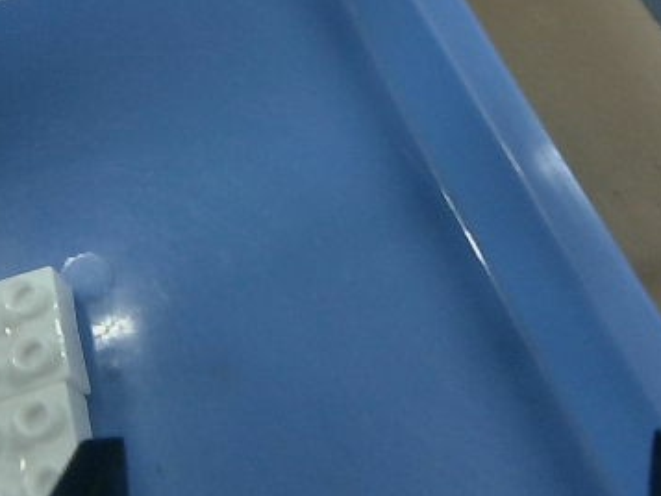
Hey, is the white block at 10,339 within 0.06 metres of your fingertips right now? (yes/no)
Answer:
no
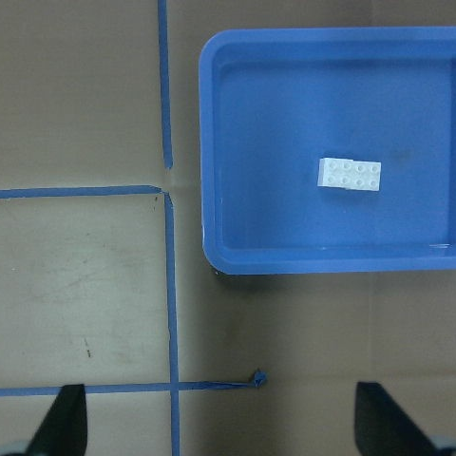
Hey, is the white block within 0.5 metres of your fingertips right now? (yes/no)
Answer:
yes
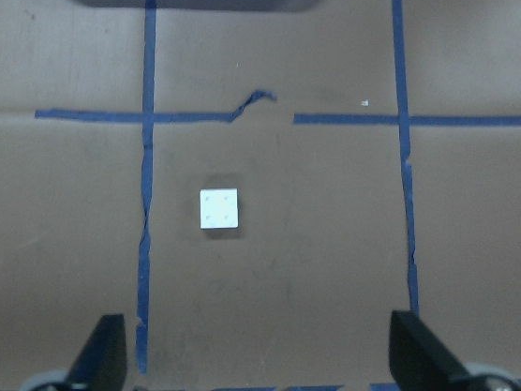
Hey, is the white block within 0.3 metres of your fingertips right now? (yes/no)
Answer:
yes
